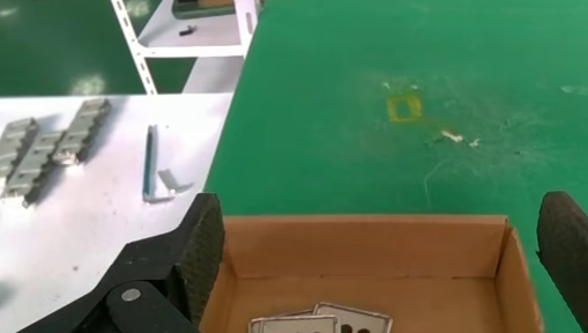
Between the spot at pixel (60, 228) and the box seen at (432, 320), the distance is 42.2 cm.
The camera sees the box seen at (432, 320) at a depth of 29.7 cm.
The spot at pixel (496, 37) sits 51.7 cm from the camera.
Seen from the camera, of the spot at pixel (25, 108) and the spot at pixel (60, 228) the further one is the spot at pixel (25, 108).
The camera is separated from the spot at pixel (143, 172) by 60.0 cm.
The depth of the spot at pixel (374, 112) is 44.9 cm.
